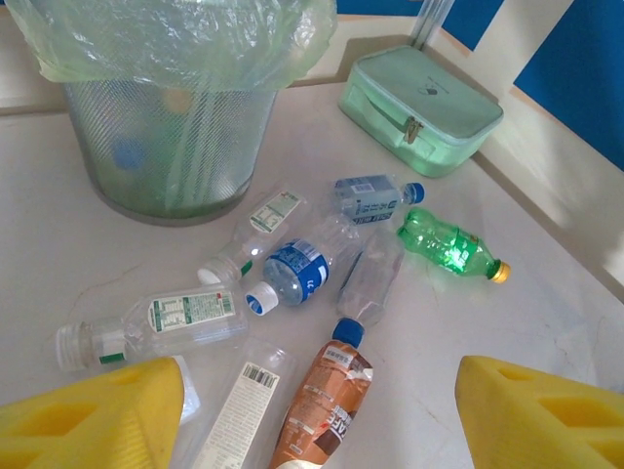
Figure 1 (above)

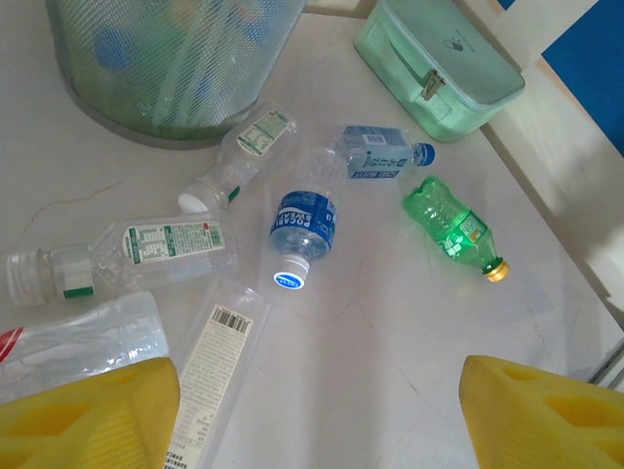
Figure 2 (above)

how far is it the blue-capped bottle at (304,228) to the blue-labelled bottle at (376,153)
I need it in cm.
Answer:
I get 16.6 centimetres.
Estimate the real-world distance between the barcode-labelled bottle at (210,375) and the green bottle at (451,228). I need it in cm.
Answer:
roughly 34.4 centimetres
